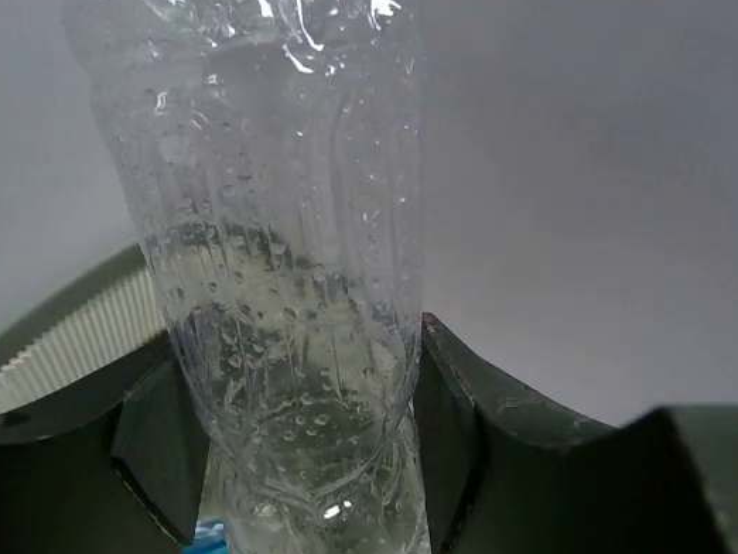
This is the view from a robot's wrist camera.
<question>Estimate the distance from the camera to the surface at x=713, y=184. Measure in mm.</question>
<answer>388 millimeters</answer>
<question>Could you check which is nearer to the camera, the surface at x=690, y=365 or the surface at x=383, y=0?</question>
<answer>the surface at x=383, y=0</answer>
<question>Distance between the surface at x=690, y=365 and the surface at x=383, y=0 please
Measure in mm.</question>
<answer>395 millimeters</answer>
